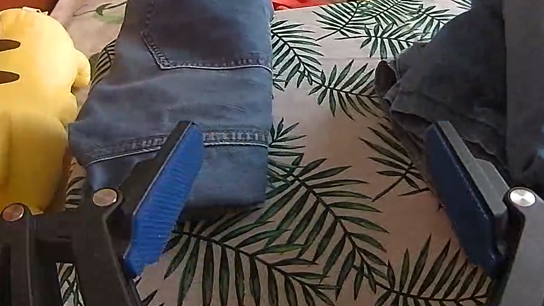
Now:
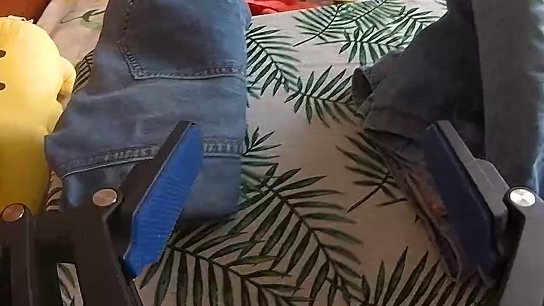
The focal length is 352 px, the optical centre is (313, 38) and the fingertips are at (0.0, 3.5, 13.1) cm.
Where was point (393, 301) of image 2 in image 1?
[418, 288]
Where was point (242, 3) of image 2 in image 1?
out of view
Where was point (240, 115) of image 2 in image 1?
[266, 105]
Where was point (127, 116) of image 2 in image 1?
[153, 106]
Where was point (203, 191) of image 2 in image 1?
[229, 181]
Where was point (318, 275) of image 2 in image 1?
[344, 263]
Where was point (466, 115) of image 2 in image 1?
[489, 104]
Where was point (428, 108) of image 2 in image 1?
[452, 97]
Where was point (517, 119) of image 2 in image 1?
[538, 112]
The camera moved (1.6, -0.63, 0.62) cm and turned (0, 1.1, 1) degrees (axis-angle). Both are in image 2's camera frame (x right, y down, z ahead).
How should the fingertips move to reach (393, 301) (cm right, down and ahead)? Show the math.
Match in image 1: (418, 288)
Lens distortion: too large to triangulate
Depth by eye ~ 17.2 cm
Right of the camera ~ 5.1 cm
Down from the camera ~ 16.6 cm
Offset = (right, down, depth) - fingertips = (5.1, 16.6, 17.2) - (0.0, 3.5, 13.1) = (5.1, 13.1, 4.1) cm
Between the fingers? no
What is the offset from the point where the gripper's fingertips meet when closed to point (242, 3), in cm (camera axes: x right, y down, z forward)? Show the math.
Match in image 1: out of view, so can't triangulate
Depth by eye ~ 36.3 cm
Right of the camera = (x - centre x) * depth / focal length = (242 - 313) * 36.3 / 352 = -7.3 cm
Down from the camera = (y - centre y) * depth / focal length = (3 - 38) * 36.3 / 352 = -3.6 cm
Offset = (right, down, depth) - fingertips = (-7.3, -3.6, 36.3) - (0.0, 3.5, 13.1) = (-7.3, -7.1, 23.2) cm
Between the fingers? no
